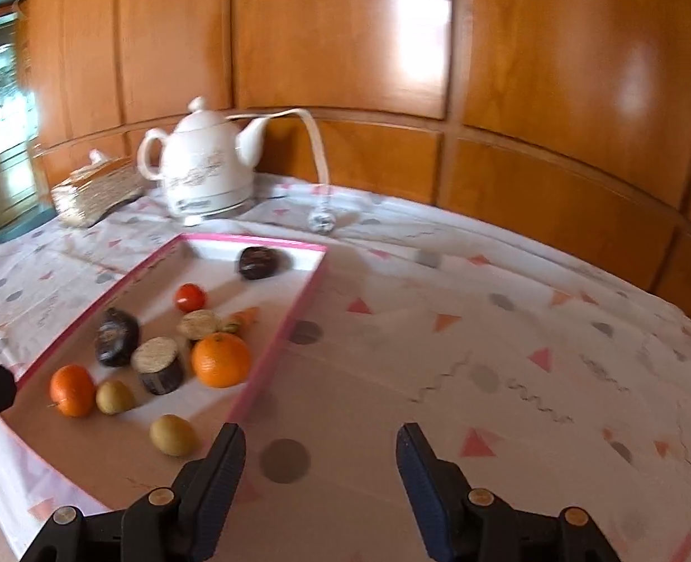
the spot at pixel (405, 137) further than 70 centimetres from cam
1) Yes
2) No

2

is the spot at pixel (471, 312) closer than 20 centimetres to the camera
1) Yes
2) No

2

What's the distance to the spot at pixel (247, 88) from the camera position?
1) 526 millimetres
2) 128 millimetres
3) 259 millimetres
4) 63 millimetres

1

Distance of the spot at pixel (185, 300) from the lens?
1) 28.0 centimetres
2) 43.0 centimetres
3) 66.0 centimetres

1

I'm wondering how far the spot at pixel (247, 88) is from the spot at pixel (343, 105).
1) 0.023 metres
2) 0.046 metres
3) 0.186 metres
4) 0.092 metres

3

